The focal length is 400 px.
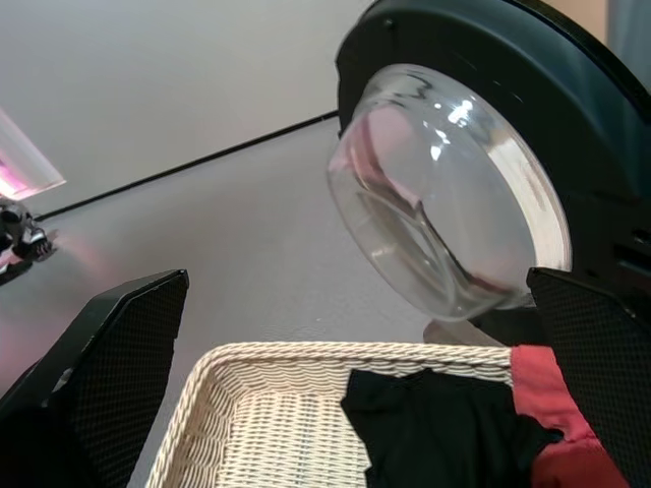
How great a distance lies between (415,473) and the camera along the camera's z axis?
1.009 feet

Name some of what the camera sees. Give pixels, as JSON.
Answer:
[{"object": "circular black-rimmed glass door", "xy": [459, 183]}]

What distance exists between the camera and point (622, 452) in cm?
7.7

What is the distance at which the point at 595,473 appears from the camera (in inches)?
10.04

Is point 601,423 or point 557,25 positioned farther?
point 557,25

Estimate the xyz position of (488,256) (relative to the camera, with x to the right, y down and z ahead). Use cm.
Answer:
(14.4, 1.3, 34.4)

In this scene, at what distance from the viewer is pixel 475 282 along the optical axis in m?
0.368

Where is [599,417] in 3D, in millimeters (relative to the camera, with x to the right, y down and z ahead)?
(58, 37, 82)

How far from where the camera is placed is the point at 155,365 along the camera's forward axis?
0.087m

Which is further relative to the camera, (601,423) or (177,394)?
(177,394)

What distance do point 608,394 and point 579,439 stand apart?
265 millimetres

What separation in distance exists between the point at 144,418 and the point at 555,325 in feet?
0.314

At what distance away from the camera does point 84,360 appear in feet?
0.215

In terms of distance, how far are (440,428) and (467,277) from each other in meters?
0.134

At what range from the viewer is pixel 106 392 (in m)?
0.070

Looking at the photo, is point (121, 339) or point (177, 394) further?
point (177, 394)

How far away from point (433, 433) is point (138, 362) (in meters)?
0.302

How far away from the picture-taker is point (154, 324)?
0.286 ft
